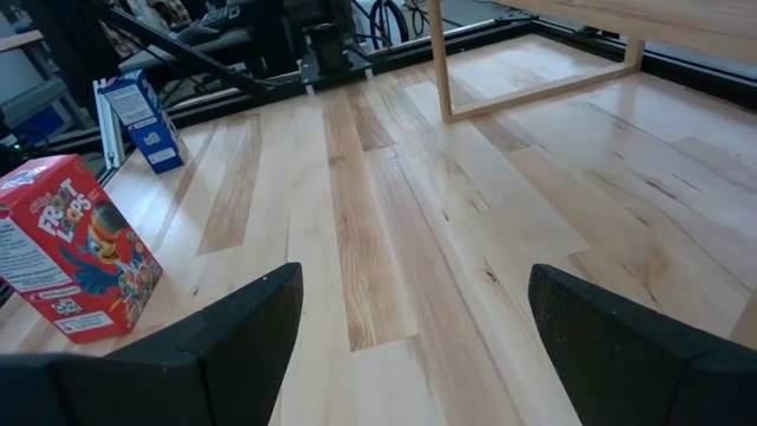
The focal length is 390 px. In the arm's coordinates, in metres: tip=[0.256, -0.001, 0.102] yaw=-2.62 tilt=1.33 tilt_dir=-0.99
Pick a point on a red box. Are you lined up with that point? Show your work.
Red box: pixel (79, 266)
Where the gripper would land if it went straight down: below the picture
Gap right in the picture ≈ -0.239 m
Gap up in the picture ≈ 0.116 m
Picture right, in the arm's axes = (cos(yaw), sin(yaw)) = (cos(-2.62), sin(-2.62)) = (-0.867, -0.498)
Picture up, in the arm's axes = (-sin(yaw), cos(yaw)) = (0.498, -0.867)
Move = gap right * picture right + gap up * picture up = -0.239 * (-0.867, -0.498) + 0.116 * (0.498, -0.867) = (0.265, 0.018) m
New position = tip + move = (0.256, -0.001) + (0.265, 0.018) = (0.521, 0.017) m
Distance to move = sqrt(0.265^2 + 0.018^2) = 0.266 m
Lined up (within 0.02 m)? 0.266 >= 0.02, so no
